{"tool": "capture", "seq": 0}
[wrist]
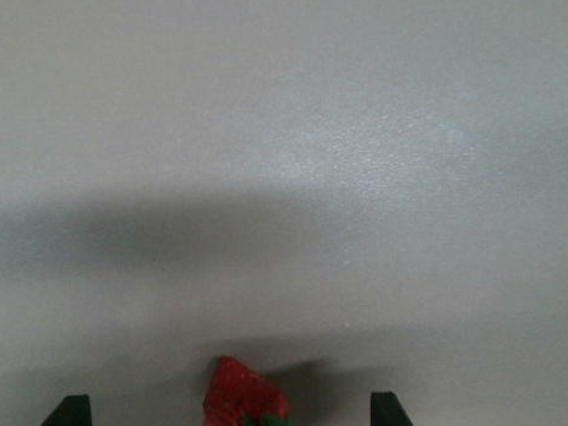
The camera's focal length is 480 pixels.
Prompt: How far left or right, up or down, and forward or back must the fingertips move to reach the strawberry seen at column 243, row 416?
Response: 0.3 cm to the right, then 0.5 cm down, then 0.2 cm forward

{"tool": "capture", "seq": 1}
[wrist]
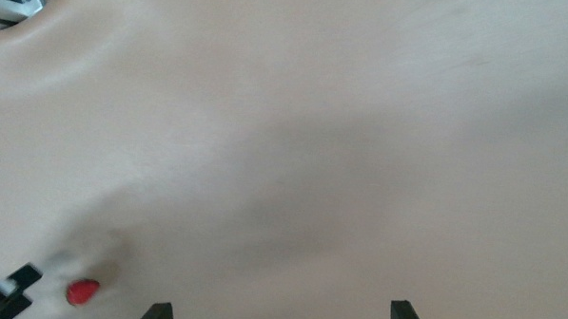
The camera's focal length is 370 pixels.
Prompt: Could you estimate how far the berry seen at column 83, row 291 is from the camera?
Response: 47.8 cm

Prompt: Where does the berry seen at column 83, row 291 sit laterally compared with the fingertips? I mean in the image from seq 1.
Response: 27.9 cm to the left

